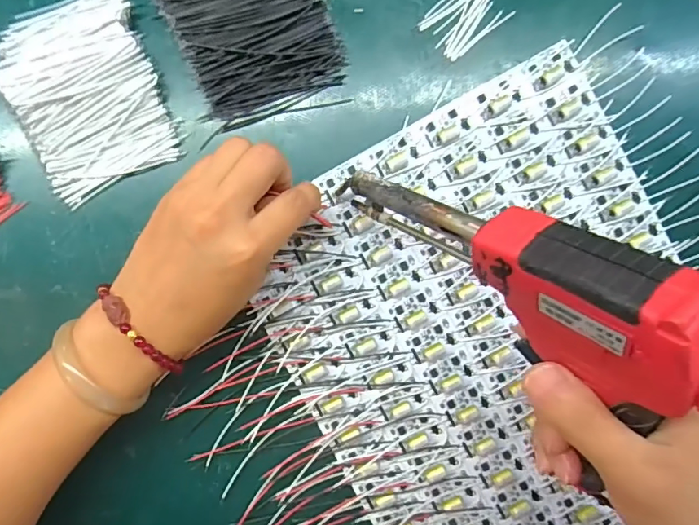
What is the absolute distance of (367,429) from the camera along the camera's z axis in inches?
12.15

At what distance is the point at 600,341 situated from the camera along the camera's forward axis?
0.185 m

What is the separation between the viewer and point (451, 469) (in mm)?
313

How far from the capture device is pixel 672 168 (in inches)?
13.02

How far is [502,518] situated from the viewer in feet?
1.033

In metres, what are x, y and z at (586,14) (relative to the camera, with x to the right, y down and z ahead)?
(0.139, -0.148, 0.329)

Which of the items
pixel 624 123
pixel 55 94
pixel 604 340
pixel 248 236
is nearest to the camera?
pixel 604 340

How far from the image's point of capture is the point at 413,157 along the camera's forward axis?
318mm

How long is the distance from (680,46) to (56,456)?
42.9 cm

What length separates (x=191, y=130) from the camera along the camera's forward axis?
30.6 cm

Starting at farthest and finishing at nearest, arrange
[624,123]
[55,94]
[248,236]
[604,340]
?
[624,123] → [55,94] → [248,236] → [604,340]

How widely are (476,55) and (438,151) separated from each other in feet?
0.204

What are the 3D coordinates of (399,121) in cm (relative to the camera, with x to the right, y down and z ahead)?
(2.8, -8.5, 31.8)

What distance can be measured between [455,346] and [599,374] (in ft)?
0.401

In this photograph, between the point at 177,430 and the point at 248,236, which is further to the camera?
the point at 177,430

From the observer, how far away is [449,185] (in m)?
0.320

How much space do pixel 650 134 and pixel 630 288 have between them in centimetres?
20.0

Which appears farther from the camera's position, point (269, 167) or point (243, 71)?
point (243, 71)

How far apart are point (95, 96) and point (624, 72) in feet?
1.048

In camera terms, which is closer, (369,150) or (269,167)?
(269,167)

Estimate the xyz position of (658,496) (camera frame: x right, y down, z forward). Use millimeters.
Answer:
(113, 88, 193)

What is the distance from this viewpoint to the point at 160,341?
0.814ft
